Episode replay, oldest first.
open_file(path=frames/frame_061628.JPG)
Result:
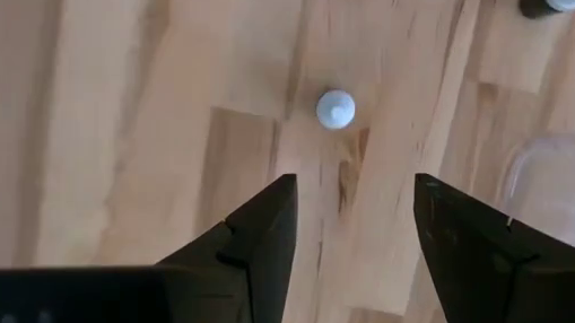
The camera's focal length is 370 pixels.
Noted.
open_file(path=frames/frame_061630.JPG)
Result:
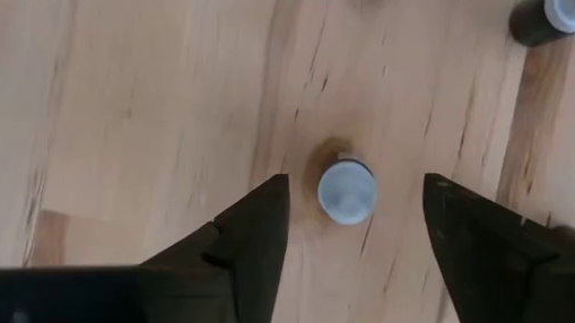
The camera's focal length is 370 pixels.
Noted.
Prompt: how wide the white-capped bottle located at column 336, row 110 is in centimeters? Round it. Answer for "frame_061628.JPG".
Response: It's about 2 centimeters across.

